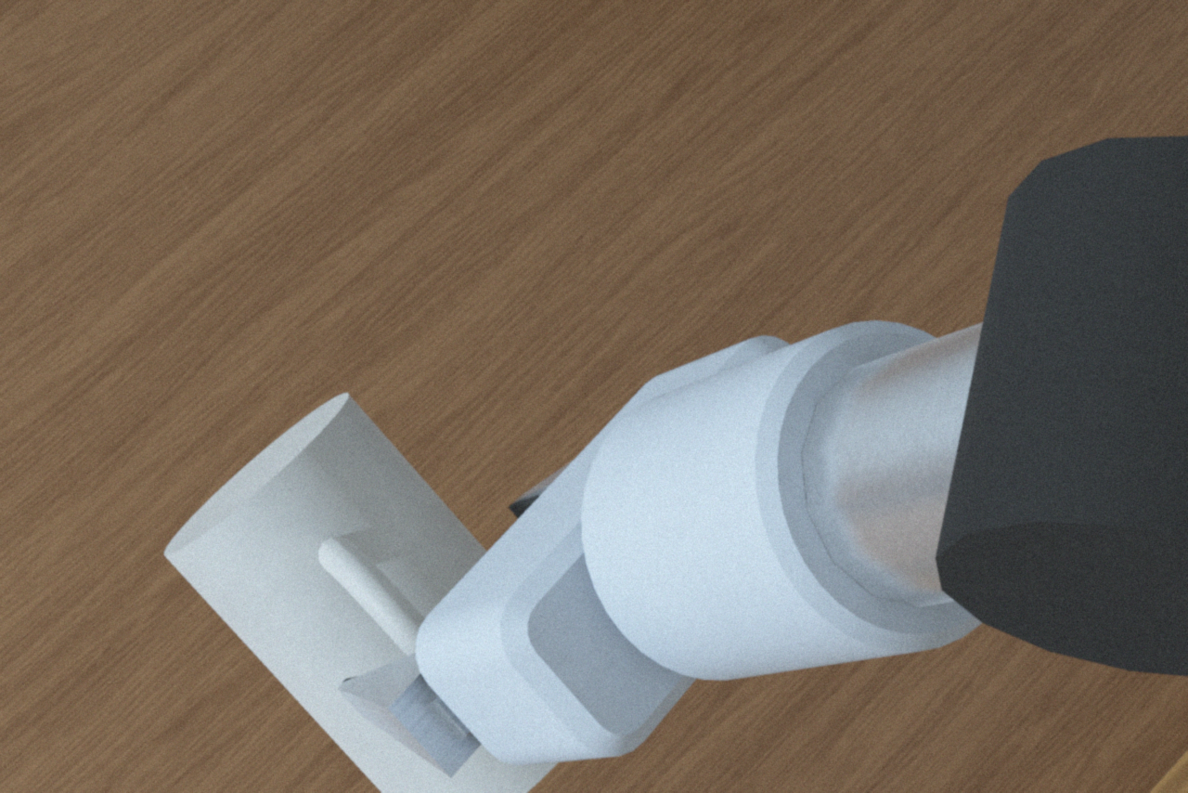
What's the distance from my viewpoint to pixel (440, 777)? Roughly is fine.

24 in

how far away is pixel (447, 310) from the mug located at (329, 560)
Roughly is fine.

44 in

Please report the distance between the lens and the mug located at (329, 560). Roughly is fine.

23 in

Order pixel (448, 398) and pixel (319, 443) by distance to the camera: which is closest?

pixel (319, 443)

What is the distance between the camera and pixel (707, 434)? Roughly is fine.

17 in

